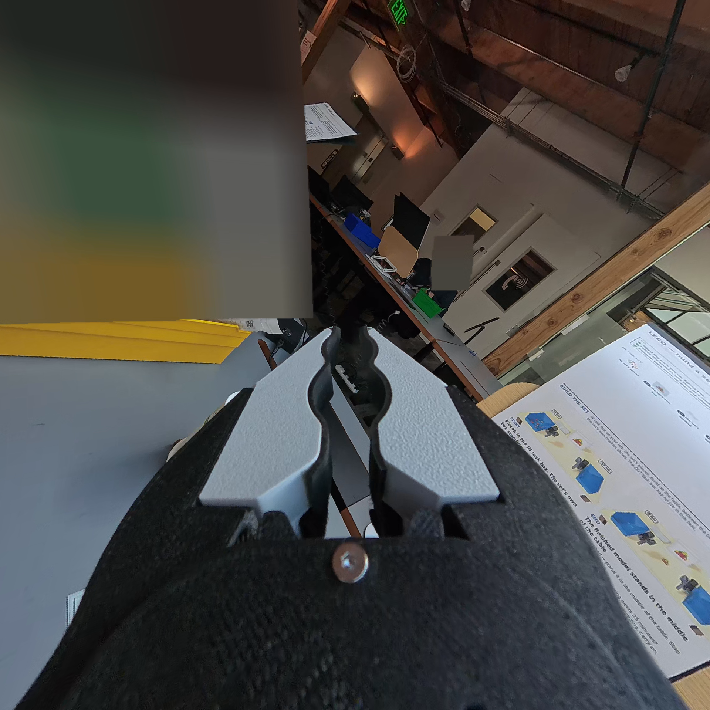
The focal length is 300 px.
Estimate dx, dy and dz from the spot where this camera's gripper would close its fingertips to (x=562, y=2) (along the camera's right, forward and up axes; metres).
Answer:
(1.997, 2.714, 3.378)

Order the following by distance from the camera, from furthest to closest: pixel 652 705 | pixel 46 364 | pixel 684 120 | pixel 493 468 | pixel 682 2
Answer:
1. pixel 684 120
2. pixel 682 2
3. pixel 46 364
4. pixel 493 468
5. pixel 652 705

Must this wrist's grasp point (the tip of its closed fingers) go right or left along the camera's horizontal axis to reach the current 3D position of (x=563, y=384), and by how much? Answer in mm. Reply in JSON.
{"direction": "right", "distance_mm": 278}

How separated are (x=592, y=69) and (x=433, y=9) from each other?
2.697 meters

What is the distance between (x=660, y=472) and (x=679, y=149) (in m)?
4.381

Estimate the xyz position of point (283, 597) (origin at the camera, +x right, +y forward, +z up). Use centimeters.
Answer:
(-1.1, 4.6, -3.8)

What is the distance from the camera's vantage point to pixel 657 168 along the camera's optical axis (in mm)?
3359

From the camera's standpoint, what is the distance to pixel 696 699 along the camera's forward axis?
0.280 m

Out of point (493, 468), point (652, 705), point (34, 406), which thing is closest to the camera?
point (652, 705)

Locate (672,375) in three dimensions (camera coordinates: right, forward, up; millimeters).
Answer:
(423, 397, -28)

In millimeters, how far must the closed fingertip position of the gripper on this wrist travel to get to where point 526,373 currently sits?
4318

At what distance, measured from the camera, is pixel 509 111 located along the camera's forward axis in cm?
429.4

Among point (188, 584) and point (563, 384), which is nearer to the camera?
point (188, 584)

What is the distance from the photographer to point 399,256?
2.115 meters

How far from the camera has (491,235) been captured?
14.620ft

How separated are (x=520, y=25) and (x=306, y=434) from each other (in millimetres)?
5488

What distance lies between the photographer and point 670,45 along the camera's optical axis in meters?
1.989

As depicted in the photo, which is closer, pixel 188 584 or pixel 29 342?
pixel 188 584

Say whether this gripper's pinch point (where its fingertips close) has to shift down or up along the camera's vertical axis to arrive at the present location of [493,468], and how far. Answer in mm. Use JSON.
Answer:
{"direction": "down", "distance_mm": 40}

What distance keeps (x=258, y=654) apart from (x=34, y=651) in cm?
32.3

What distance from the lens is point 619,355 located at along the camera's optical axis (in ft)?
1.326

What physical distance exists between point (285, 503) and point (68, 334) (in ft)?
1.318

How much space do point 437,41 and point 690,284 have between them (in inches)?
194.00

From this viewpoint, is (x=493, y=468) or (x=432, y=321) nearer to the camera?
(x=493, y=468)

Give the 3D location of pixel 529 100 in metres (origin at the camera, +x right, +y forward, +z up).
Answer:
(2.426, 4.144, 3.547)

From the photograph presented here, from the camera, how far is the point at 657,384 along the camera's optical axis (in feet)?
1.255

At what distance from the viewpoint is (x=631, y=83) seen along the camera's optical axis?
296.8cm
